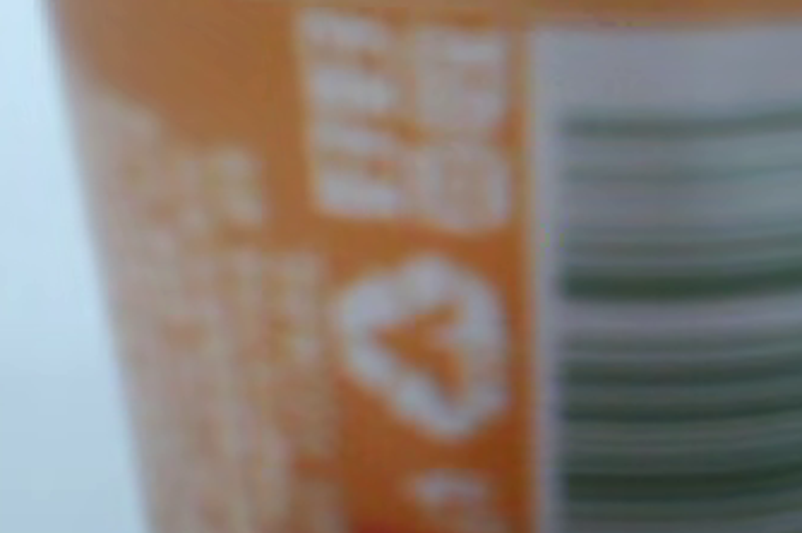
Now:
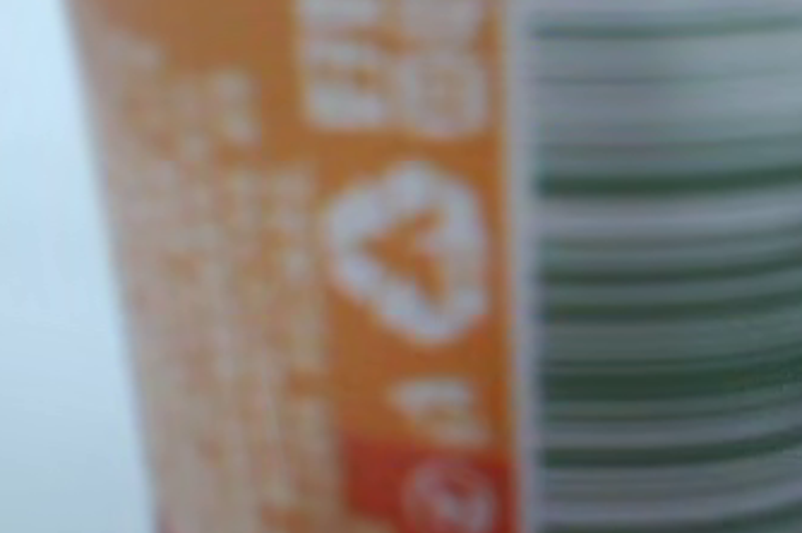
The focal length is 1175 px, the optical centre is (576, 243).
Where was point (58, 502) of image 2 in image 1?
[43, 508]
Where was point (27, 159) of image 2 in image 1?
[12, 163]
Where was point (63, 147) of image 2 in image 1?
[48, 151]
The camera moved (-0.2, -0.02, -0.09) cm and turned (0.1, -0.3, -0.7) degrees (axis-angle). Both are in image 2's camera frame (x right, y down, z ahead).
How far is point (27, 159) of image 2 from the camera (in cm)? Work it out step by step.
In image 1: (12, 163)
Lens distortion: small
Corrected for the turn = (12, 163) rotated by (-0.1, 0.3, 0.7) degrees = (21, 158)
Parallax in x = 21 - 27 = -6 px, too small to triangulate
Depth ≈ 37.1 cm
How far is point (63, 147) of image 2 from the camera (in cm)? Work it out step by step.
In image 1: (48, 151)
Lens distortion: small
Corrected for the turn = (48, 151) rotated by (-0.1, 0.3, 0.7) degrees = (57, 147)
Parallax in x = 57 - 63 = -6 px, too small to triangulate
Depth ≈ 38.1 cm
